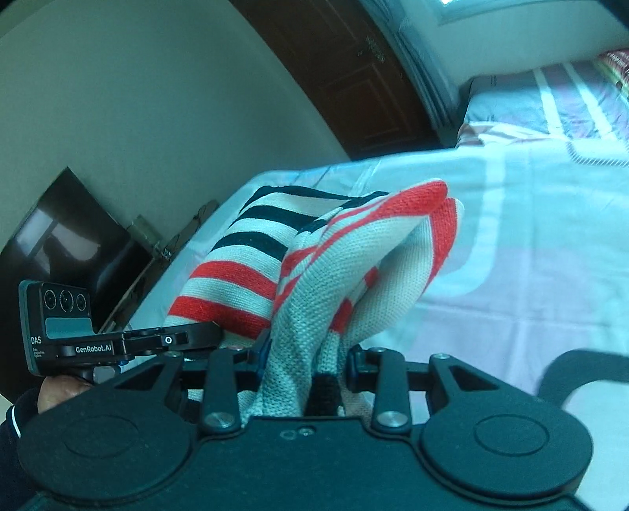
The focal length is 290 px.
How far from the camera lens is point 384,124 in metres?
1.796

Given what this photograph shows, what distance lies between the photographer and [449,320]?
0.241 meters

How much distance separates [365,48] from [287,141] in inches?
34.23

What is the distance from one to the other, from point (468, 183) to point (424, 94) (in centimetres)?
142.0

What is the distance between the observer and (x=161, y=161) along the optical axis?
1456 millimetres

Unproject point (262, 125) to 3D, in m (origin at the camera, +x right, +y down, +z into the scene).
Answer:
(-0.327, -0.988, 1.815)

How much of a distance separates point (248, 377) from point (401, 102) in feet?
6.431

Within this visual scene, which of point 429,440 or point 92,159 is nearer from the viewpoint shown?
point 429,440

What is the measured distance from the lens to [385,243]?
10.6cm

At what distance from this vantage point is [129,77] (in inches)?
47.79

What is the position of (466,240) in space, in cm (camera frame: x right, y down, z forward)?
(16.4, -3.1, 27.6)

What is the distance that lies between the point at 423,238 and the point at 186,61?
203.6cm

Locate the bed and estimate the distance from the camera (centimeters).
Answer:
(530, 243), 22.6 centimeters

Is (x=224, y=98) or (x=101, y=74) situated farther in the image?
(x=224, y=98)

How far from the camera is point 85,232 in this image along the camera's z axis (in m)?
1.048

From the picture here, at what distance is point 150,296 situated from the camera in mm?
635

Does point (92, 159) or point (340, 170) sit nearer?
point (340, 170)

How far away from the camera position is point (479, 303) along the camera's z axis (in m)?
0.231
